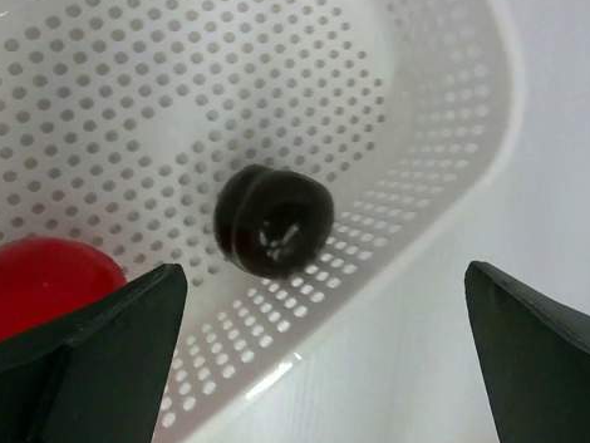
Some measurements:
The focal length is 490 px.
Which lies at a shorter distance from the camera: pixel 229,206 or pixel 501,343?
Pixel 501,343
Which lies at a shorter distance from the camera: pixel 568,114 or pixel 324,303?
Pixel 324,303
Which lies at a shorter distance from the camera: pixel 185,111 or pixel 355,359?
Pixel 185,111
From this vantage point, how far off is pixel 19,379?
7.3 cm
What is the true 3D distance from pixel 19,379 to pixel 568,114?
43.3 cm
